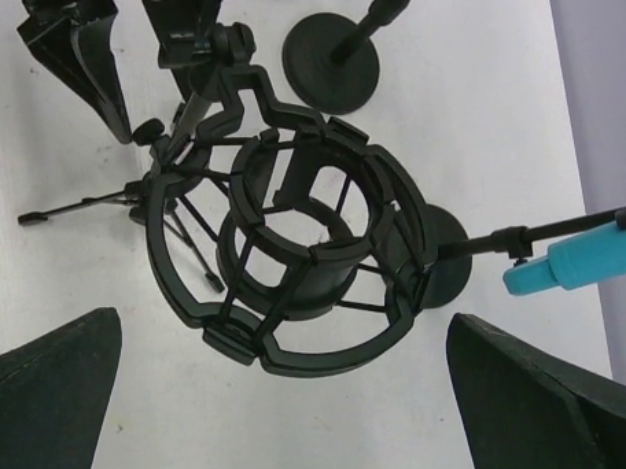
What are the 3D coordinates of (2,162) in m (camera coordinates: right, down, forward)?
(-0.265, -0.062, 0.451)

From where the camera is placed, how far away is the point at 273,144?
0.180m

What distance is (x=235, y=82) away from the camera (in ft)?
0.680

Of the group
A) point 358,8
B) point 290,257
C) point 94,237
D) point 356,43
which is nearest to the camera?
point 290,257

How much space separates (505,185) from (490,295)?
13.6 centimetres

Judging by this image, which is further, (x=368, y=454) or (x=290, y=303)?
(x=368, y=454)

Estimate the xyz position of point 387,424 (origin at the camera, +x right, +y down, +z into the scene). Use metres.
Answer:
(0.077, 0.197, 0.554)

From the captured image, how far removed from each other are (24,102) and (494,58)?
534 millimetres

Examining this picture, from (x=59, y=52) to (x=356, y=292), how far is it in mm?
363

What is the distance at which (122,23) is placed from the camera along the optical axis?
1.670ft

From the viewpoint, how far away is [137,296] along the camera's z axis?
478 millimetres

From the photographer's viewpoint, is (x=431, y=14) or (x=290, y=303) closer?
(x=290, y=303)

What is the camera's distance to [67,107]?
1.571ft

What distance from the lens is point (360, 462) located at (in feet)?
1.758

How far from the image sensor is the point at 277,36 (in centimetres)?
57.1

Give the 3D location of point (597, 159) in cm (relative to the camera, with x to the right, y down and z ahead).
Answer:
(36.2, -9.5, 70.0)

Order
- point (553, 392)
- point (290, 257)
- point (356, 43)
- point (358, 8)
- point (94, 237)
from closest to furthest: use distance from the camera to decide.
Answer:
point (553, 392) → point (290, 257) → point (94, 237) → point (356, 43) → point (358, 8)

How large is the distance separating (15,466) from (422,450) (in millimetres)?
537

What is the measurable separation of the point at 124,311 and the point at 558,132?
57.2 cm

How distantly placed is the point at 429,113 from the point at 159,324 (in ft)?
1.248

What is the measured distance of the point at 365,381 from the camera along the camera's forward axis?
0.552 meters

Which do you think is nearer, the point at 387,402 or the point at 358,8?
the point at 387,402

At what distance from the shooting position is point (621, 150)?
0.670 meters
